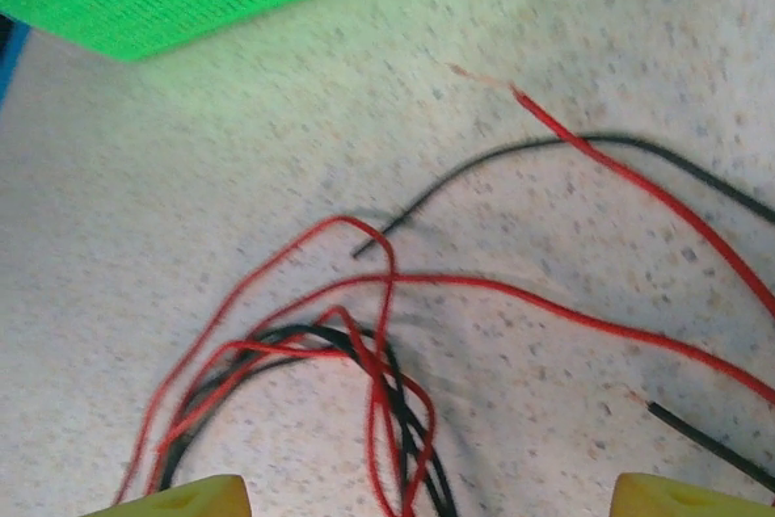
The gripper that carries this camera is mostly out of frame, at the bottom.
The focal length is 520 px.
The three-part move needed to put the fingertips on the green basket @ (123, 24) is 176 millimeters to the left, 91 millimeters up and 270 millimeters forward.
